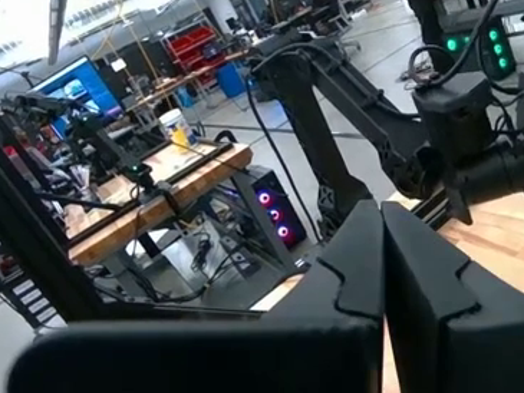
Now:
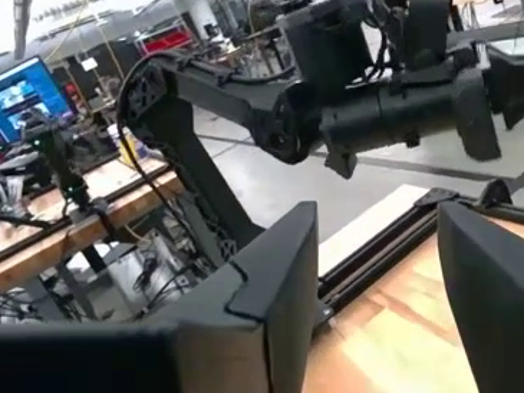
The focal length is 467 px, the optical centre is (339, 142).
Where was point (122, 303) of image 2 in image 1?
[182, 282]
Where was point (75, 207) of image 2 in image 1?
[141, 190]
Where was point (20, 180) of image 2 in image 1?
[87, 168]
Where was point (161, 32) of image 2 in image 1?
[185, 29]
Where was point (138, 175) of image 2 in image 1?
[194, 159]
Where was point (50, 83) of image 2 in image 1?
[99, 81]
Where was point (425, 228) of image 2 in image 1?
hidden
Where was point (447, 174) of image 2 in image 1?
hidden
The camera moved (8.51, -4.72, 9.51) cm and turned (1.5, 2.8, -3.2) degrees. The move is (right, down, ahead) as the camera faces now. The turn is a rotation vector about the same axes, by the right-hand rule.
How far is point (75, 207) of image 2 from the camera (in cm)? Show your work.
Match in image 1: (141, 190)
Lens distortion: small
Without the rotation = (141, 190) rotated by (-1.5, -2.8, 3.2) degrees = (110, 192)
Parallax in x = 110 - 75 = 35 px
Pixels from centre = 110 - 339 = -229 px
Depth = (focal length · move right - pixels from centre · move ahead) / parallax = (467 · 8.51 - (-229) · 9.51) / 35 = (3974.17 - (-2177.79)) / 35 = 6151.96 / 35 = 175.8 cm
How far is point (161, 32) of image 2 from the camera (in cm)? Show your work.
Match in image 1: (185, 29)
Lens distortion: small
Without the rotation = (185, 29) rotated by (-1.5, -2.8, 3.2) degrees = (167, 31)
Parallax in x = 167 - 161 = 6 px, too small to triangulate
Depth by eye ≈ 513.8 cm
